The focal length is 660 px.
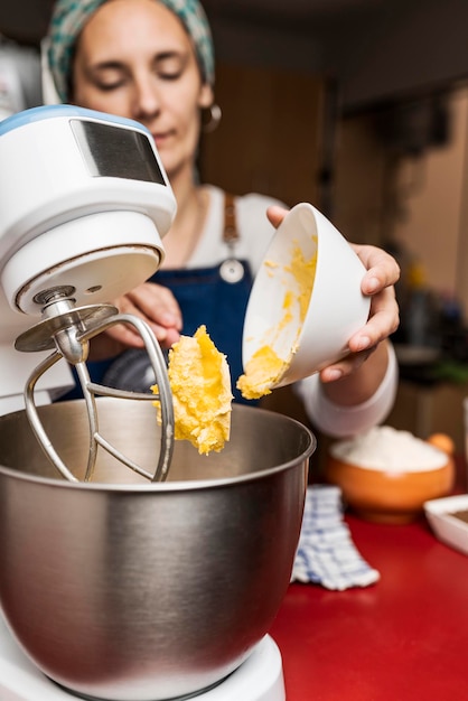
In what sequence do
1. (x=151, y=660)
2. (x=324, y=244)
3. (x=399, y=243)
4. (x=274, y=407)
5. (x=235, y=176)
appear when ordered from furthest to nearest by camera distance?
(x=399, y=243) > (x=235, y=176) > (x=274, y=407) > (x=324, y=244) > (x=151, y=660)

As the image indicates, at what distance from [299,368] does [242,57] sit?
3.35 meters

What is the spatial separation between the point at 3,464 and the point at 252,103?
2734 mm

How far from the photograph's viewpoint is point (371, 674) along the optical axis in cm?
57

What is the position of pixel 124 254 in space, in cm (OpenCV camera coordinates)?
(-8, -7, 49)

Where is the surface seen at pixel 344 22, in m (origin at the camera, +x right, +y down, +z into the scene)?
(0.57, -1.70, 3.44)

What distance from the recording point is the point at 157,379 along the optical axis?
0.43 m

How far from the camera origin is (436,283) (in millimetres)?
3506

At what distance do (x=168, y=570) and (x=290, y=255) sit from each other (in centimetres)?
39

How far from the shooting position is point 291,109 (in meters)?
2.99

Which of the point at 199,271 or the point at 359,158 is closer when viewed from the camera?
the point at 199,271

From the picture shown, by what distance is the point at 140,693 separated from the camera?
445 mm

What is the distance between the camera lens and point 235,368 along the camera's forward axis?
1.09m

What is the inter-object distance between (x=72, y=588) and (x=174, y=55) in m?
0.88

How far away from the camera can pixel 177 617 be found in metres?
0.41

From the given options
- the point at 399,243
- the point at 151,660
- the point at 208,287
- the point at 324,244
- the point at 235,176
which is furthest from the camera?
the point at 399,243

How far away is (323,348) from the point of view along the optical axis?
23.7 inches

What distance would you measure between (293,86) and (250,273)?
2.04 meters

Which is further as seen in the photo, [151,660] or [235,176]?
[235,176]

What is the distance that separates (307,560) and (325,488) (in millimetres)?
172

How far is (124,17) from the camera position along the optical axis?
1011mm

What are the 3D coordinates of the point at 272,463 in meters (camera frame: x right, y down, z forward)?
(0.03, 0.10, 0.58)

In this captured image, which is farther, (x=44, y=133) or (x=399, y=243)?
(x=399, y=243)
